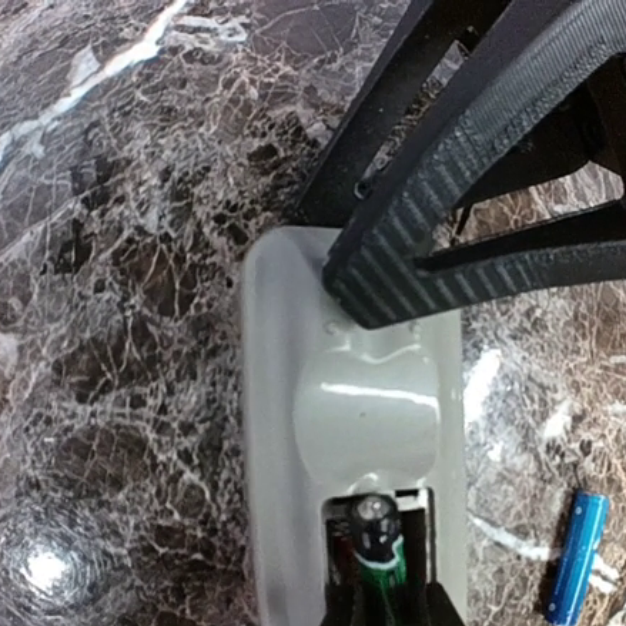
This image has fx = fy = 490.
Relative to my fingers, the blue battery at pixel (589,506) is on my right.
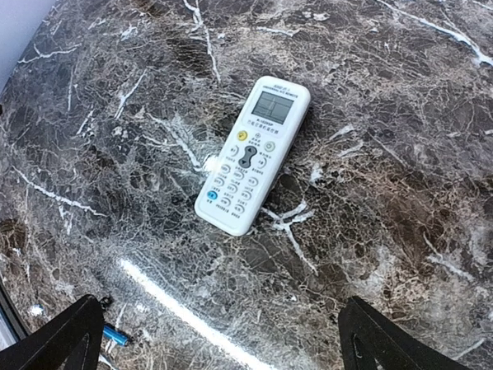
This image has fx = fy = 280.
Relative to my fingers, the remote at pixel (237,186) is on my right.
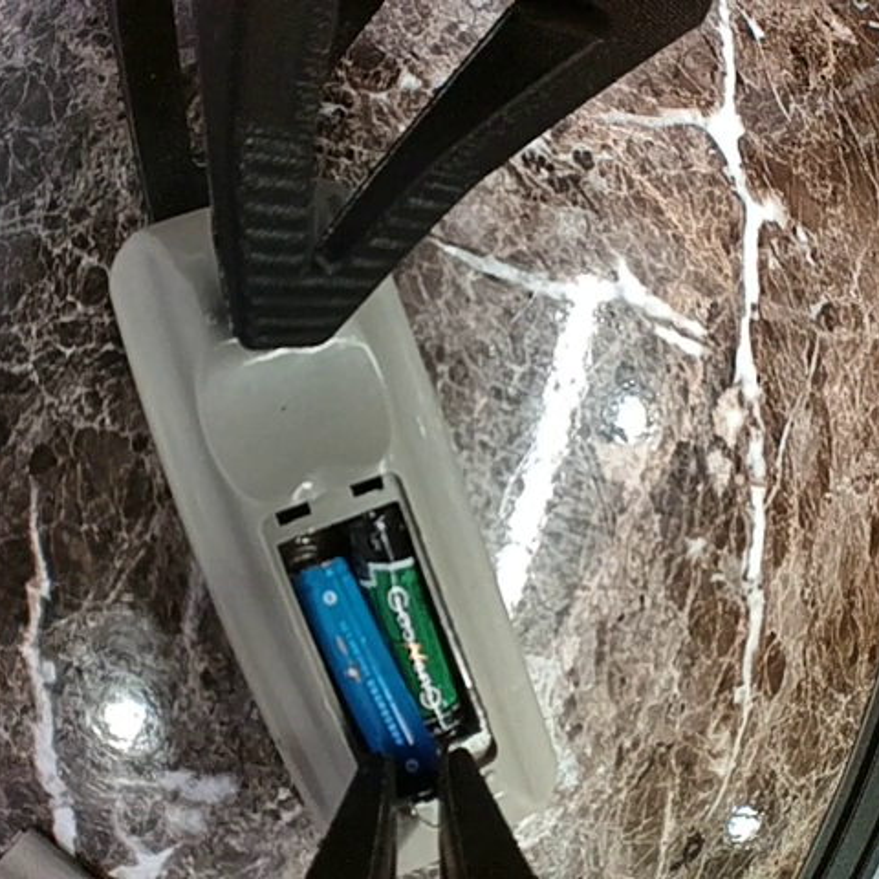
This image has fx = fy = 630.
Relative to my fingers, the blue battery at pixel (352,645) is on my left.
